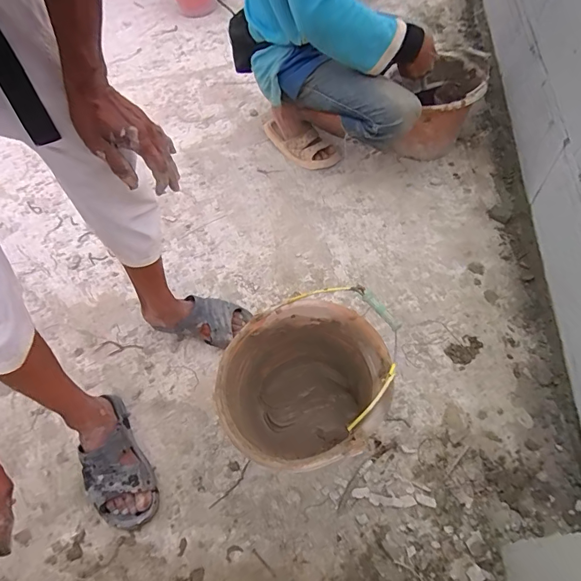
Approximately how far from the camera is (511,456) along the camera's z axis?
0.744 metres

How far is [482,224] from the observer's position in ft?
3.564

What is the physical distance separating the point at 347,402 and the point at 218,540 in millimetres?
332

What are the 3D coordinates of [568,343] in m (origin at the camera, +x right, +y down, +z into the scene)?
(0.551, 0.104, 0.804)

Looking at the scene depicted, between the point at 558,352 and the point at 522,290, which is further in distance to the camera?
the point at 522,290

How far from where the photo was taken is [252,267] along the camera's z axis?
1.050 meters

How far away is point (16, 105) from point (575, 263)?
37.69 inches

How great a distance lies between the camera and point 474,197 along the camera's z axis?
3.781 feet

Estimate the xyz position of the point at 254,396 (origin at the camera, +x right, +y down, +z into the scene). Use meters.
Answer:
(-0.067, 0.201, 0.770)

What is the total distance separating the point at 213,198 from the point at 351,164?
1.429ft

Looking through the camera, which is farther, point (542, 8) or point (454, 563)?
point (542, 8)

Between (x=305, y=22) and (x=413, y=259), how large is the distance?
1.926 feet

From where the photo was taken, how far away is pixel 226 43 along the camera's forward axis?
1.768 meters

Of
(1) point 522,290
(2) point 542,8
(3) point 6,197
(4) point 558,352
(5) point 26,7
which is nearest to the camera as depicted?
(5) point 26,7

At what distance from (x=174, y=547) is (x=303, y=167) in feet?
3.349

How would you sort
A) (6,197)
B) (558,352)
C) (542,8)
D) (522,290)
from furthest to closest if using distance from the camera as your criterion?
(6,197), (542,8), (522,290), (558,352)

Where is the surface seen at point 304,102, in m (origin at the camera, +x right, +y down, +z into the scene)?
(0.037, -0.492, 1.061)

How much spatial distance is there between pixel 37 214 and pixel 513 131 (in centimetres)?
145.8

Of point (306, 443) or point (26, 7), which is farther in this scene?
point (306, 443)

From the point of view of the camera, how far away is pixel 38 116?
498 millimetres

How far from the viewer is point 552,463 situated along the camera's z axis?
0.745 metres

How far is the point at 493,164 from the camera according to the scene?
1243mm

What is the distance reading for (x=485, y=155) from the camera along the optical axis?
1248mm
